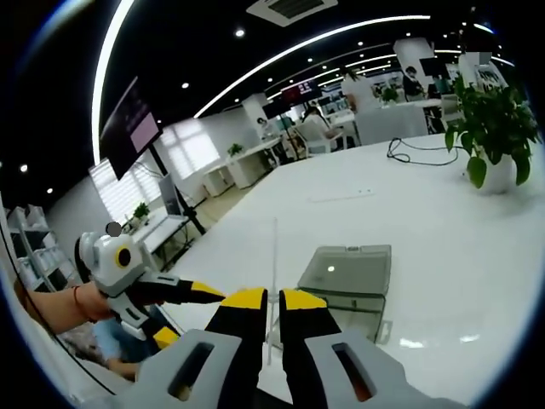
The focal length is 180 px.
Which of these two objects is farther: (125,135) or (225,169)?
(225,169)

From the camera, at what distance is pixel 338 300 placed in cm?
25.7

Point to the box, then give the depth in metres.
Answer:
(341, 281), 0.282 metres

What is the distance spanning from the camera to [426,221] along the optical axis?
305 mm

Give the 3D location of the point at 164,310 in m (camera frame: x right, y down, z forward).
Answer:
(-0.348, 0.327, 0.437)

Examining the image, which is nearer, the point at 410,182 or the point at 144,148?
the point at 410,182

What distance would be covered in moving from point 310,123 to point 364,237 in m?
1.907

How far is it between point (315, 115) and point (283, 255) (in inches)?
78.79

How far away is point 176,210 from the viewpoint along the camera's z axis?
2.807ft

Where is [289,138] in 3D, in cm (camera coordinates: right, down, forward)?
(38.1, -157.1, 380.6)

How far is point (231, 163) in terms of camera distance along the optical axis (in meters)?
4.020

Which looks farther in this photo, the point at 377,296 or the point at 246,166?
the point at 246,166

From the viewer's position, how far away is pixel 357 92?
5.585 ft

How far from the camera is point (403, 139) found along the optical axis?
0.782 meters

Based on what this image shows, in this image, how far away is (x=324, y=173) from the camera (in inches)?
32.86

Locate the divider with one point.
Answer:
[274, 256]

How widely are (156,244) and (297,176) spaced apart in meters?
0.804

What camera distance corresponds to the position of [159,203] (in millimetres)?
4238

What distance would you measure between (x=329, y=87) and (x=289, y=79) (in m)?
1.461
